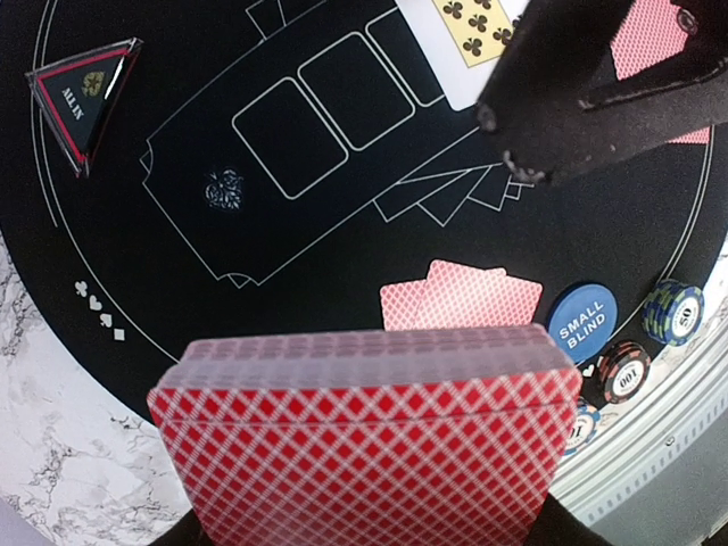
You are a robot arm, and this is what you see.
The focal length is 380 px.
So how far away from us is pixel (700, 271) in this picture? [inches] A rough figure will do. 8in
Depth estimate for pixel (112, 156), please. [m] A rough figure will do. 0.15m
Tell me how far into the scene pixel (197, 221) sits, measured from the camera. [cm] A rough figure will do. 16cm
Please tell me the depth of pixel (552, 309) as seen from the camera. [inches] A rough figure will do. 7in
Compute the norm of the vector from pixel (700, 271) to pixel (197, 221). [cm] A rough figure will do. 31cm
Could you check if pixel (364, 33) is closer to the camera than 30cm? yes
